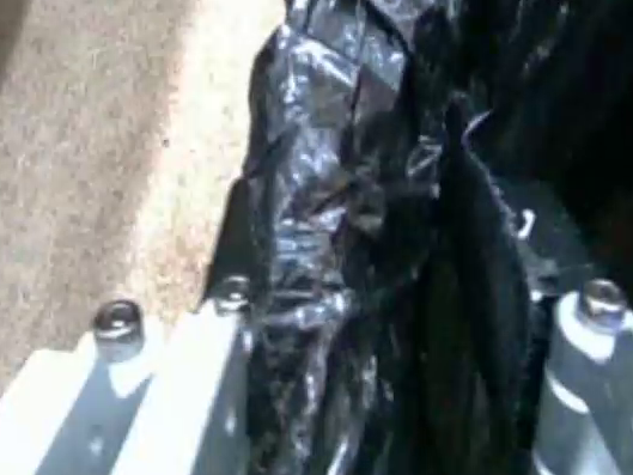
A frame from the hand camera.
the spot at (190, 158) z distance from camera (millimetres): 404
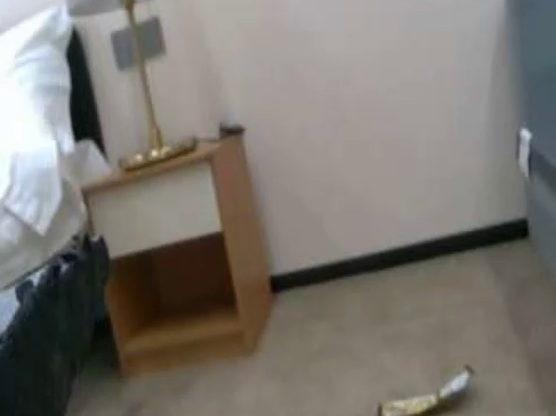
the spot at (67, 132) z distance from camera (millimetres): 1747
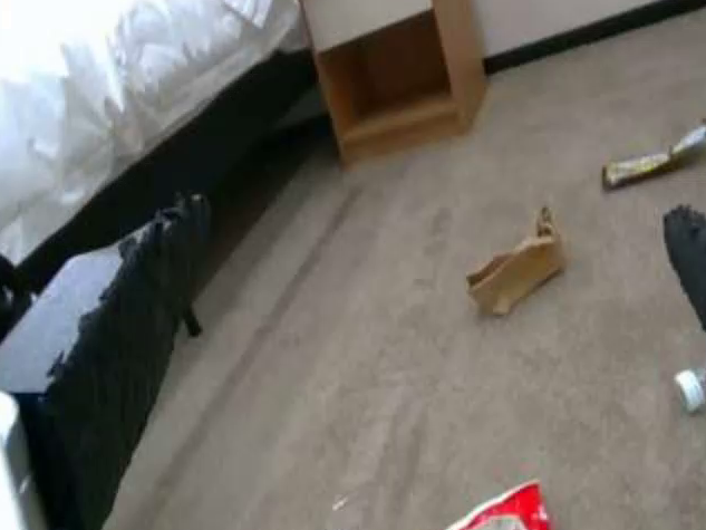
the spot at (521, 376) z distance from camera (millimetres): 765
